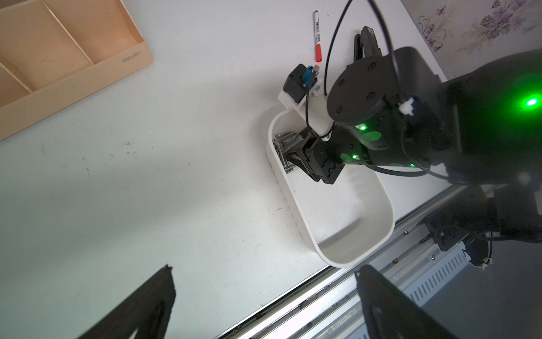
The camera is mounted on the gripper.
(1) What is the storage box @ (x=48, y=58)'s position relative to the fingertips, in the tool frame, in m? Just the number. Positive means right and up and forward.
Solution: [-0.320, 0.096, 0.251]
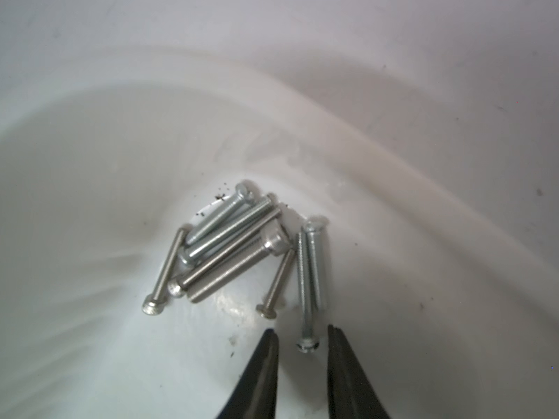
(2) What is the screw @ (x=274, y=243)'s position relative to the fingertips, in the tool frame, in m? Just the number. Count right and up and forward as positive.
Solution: [-0.010, 0.033, 0.018]
